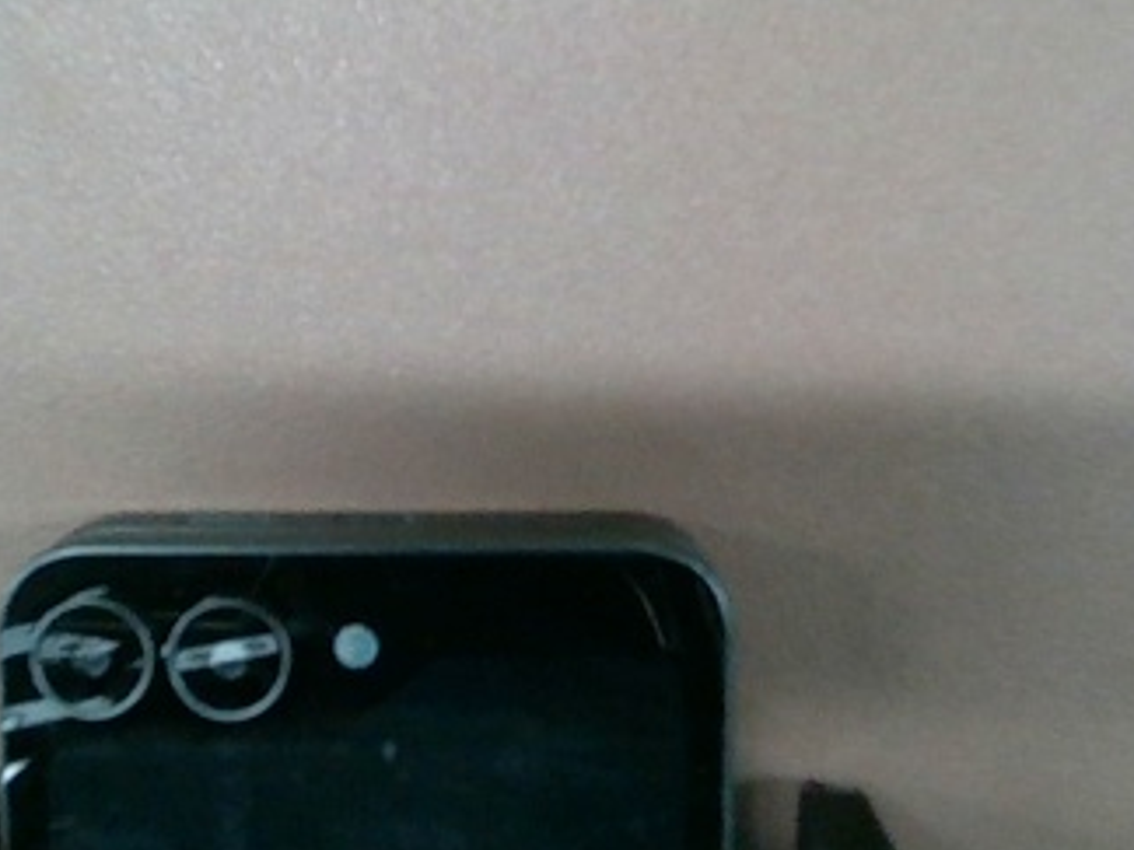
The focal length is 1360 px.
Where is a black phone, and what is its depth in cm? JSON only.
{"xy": [372, 813], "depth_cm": 12.9}
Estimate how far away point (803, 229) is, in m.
0.141
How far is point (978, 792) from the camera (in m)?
0.145
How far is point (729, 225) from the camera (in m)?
0.142
